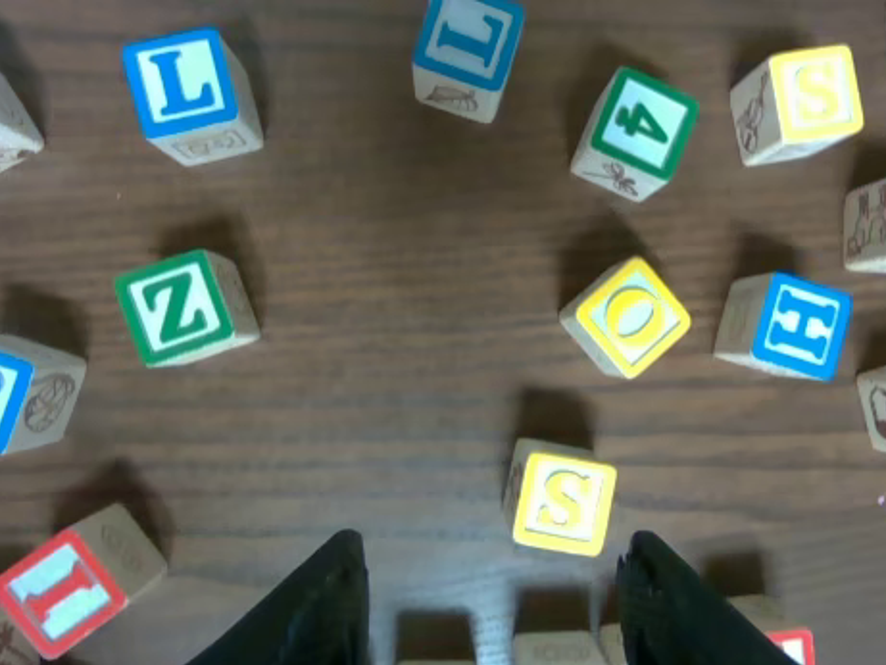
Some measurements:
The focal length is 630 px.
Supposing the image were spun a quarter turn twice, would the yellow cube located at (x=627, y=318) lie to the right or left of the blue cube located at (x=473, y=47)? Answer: left
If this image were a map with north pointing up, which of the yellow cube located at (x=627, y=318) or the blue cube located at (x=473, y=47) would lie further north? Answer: the blue cube
